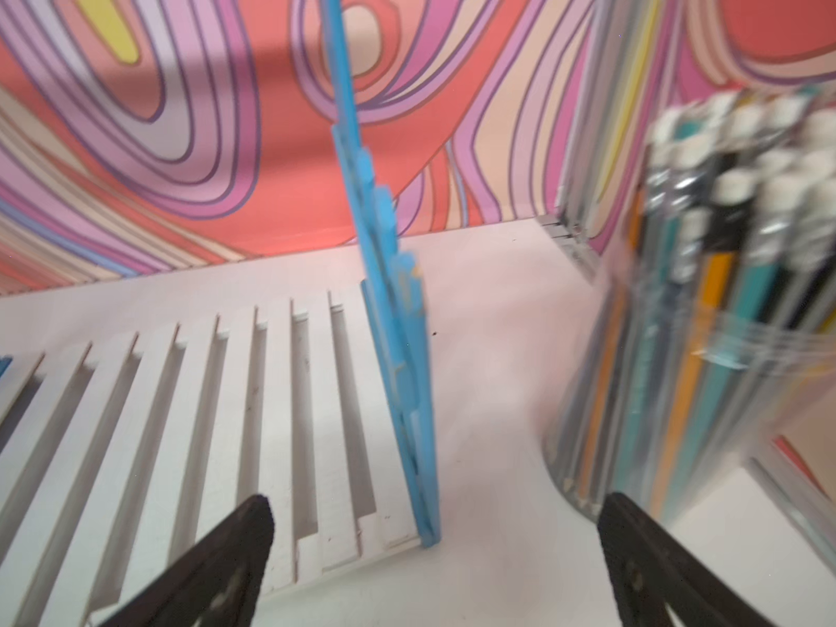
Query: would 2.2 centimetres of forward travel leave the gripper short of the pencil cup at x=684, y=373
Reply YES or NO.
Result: YES.
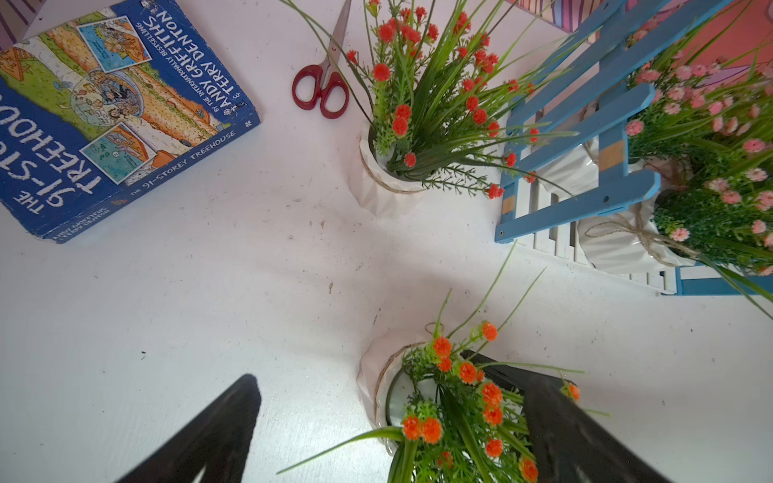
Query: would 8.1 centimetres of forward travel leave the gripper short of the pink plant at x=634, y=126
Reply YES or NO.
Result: YES.
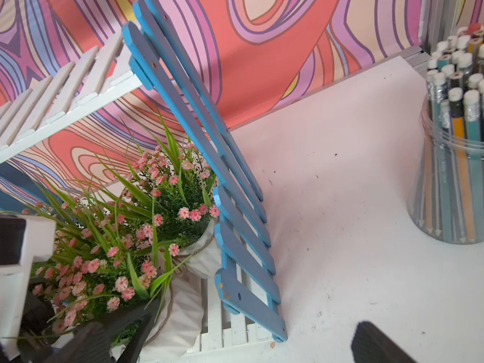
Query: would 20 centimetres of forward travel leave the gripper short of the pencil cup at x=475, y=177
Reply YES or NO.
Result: NO.
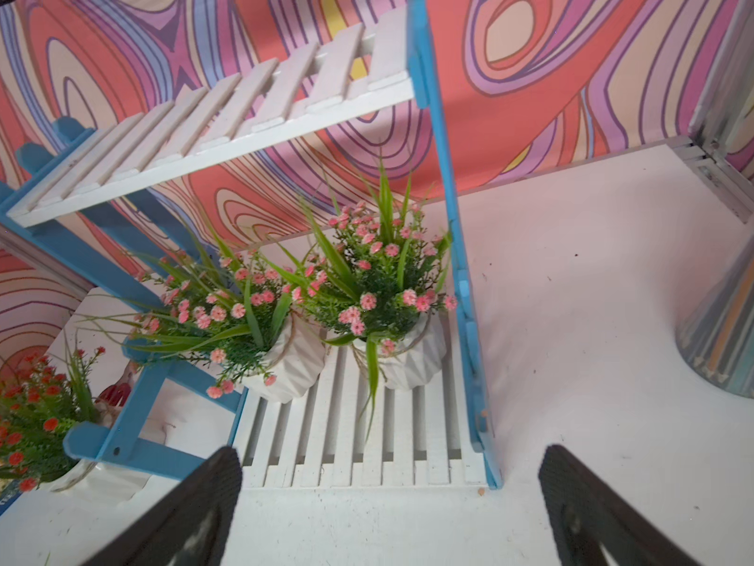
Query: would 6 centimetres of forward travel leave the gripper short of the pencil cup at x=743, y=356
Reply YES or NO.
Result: YES.
